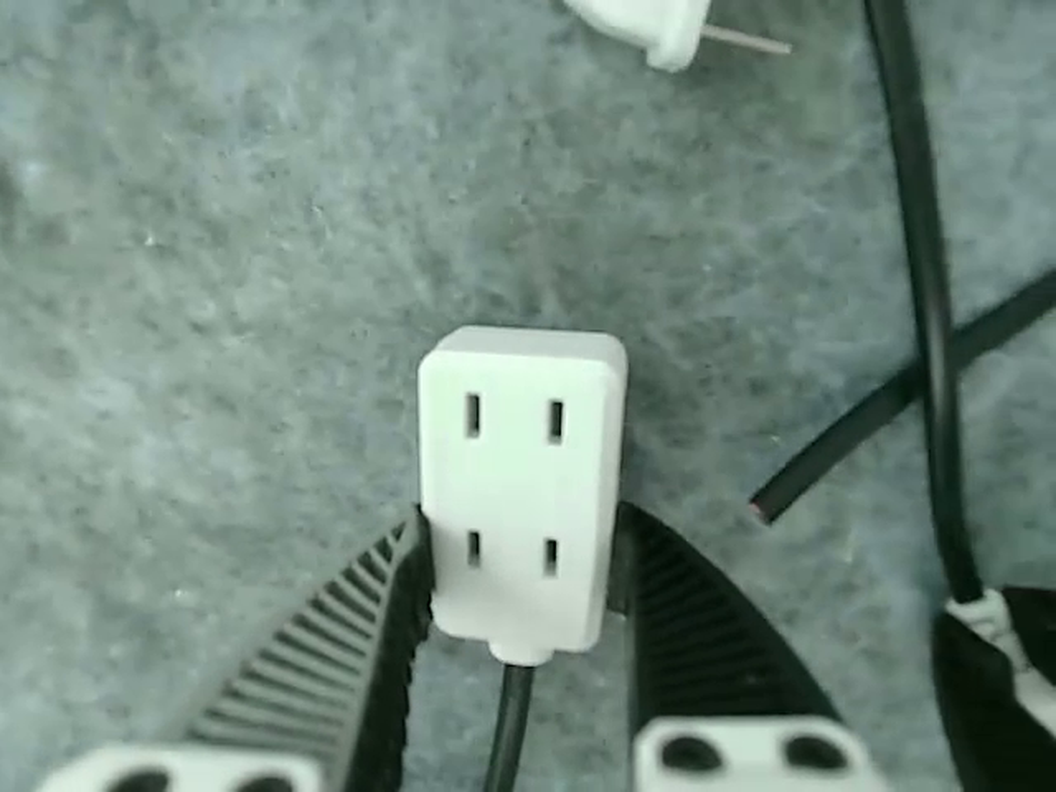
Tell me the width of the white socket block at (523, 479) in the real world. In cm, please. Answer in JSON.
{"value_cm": 3.0}
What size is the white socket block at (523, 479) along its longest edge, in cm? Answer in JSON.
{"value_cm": 5.4}
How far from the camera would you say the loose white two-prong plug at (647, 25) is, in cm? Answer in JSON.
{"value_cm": 10.3}
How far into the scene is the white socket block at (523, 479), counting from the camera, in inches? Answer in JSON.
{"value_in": 4.3}
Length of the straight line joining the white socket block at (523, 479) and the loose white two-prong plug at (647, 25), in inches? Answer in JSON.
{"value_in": 2.6}
